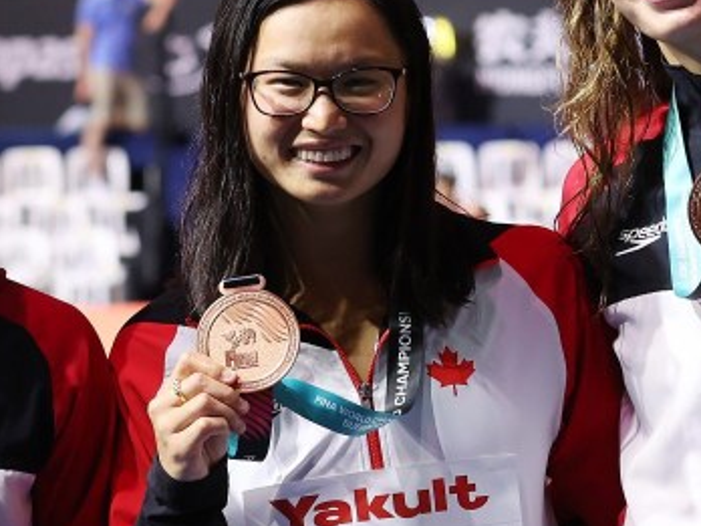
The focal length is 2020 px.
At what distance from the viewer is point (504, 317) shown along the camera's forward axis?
100 inches

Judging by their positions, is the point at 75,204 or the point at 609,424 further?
the point at 75,204

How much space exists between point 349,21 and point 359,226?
0.27 meters

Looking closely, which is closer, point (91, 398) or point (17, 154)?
point (91, 398)

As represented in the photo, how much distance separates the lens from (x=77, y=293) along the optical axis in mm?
12854

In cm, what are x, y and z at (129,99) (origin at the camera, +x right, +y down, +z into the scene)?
(-144, -107, 1318)

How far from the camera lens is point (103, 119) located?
43.0 ft

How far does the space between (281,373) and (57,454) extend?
1.40 ft

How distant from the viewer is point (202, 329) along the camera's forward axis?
234 centimetres

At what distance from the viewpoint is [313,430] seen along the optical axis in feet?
8.09

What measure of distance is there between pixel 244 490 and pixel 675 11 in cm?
78

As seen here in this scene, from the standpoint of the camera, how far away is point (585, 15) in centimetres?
282

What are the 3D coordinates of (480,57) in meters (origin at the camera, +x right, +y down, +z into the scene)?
(0.83, -1.33, 13.38)

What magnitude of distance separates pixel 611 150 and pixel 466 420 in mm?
468

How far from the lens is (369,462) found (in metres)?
2.46

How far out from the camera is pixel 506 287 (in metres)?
2.57

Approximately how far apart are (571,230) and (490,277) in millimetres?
183

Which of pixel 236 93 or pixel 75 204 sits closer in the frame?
pixel 236 93

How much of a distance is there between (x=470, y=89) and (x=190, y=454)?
36.8 feet

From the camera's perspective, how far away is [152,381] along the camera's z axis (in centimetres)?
252

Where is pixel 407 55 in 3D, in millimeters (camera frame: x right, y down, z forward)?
(69, -257, 2545)
